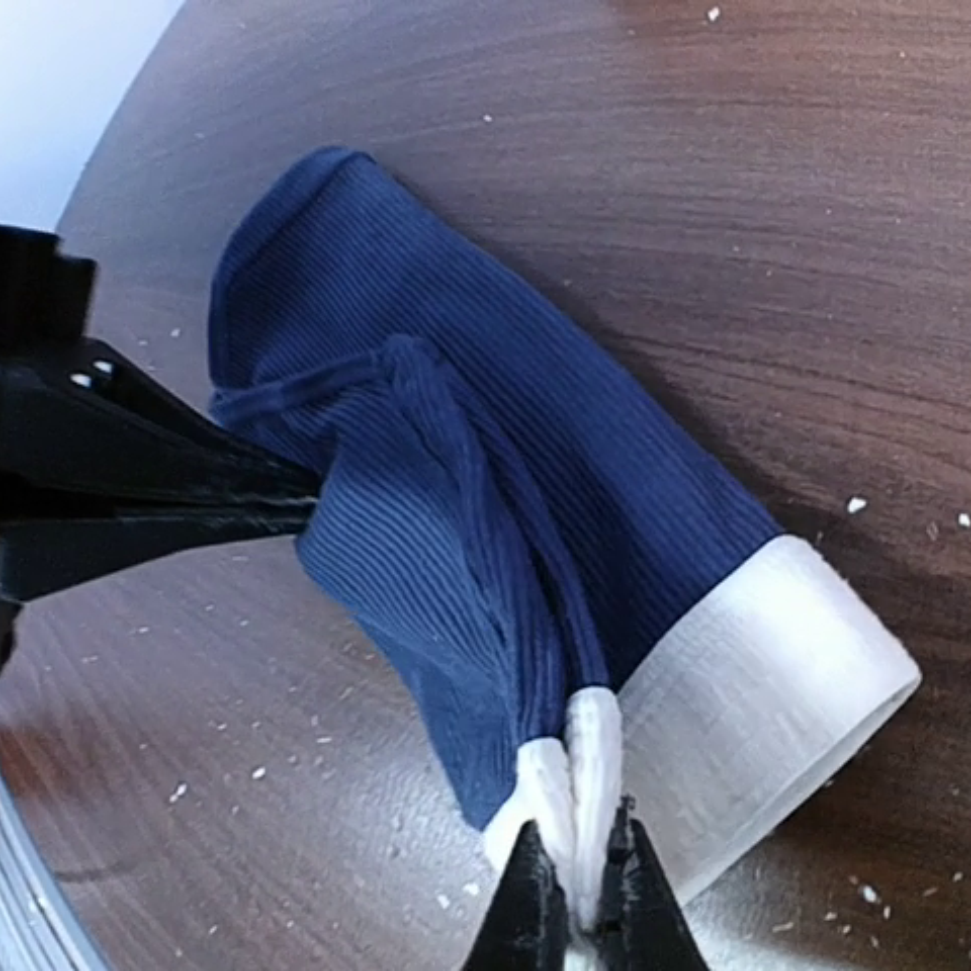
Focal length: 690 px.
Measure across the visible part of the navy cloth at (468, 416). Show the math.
Actual size ≈ 8.4 cm
Endpoints: (311, 573), (568, 318)
Size in the image = √((568 - 311)² + (573 - 318)²) = 362 px
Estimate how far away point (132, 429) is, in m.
0.12
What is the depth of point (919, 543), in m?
0.12
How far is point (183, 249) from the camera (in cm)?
28.6
